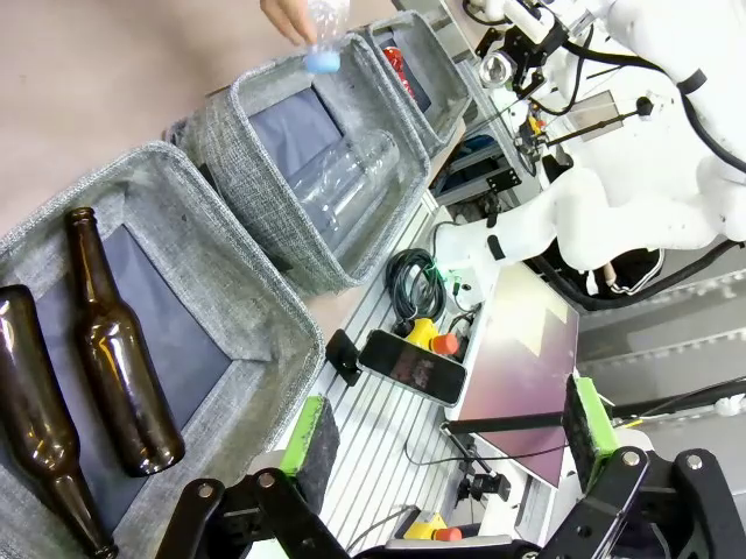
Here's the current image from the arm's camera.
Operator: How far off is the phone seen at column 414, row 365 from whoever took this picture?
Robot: 62.0 cm
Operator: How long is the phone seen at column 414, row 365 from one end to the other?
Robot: 16.3 cm
